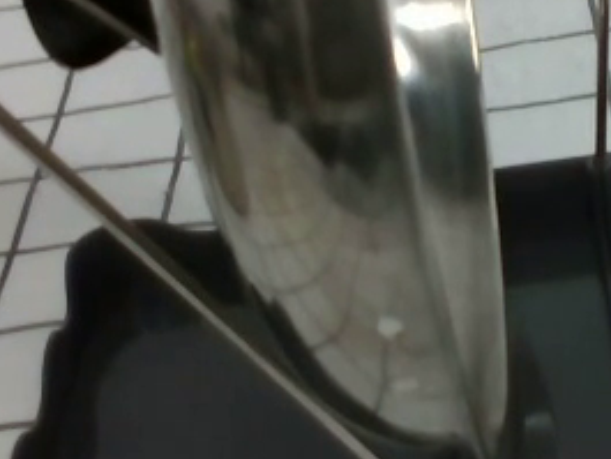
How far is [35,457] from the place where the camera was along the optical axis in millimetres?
375

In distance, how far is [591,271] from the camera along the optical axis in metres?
0.399

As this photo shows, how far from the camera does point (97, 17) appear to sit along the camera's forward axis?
0.292 m

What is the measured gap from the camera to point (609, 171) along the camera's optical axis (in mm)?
412

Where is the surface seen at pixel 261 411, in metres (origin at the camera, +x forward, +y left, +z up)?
(0.382, 0.012, -0.050)

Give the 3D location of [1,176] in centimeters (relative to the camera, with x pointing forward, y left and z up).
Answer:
(49.6, 10.2, 1.7)

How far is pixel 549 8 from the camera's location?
52.0 centimetres

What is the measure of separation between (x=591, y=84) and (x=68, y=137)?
183 mm

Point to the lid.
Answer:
[312, 42]

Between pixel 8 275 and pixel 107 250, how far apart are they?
41 millimetres

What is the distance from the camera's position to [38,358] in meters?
0.418

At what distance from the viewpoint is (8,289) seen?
446 millimetres

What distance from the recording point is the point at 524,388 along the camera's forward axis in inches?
14.46
